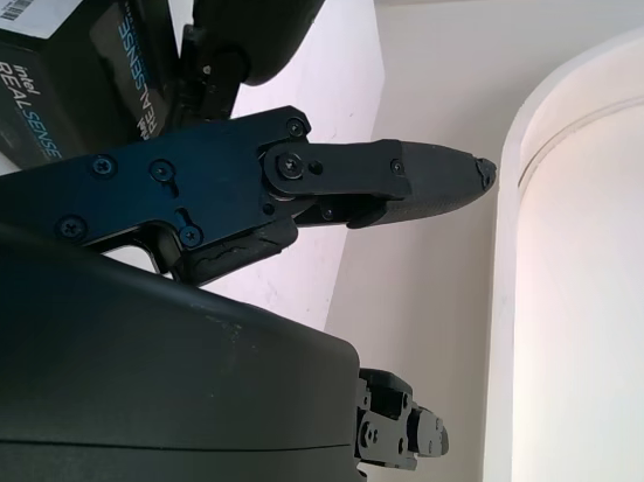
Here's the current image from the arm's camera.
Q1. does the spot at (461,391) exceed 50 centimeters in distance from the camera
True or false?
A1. true

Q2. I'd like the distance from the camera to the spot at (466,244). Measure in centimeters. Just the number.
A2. 89.1

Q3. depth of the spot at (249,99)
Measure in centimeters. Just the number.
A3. 46.0

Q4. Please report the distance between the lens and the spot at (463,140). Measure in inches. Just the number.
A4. 39.7

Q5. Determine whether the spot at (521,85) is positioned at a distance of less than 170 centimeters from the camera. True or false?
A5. true

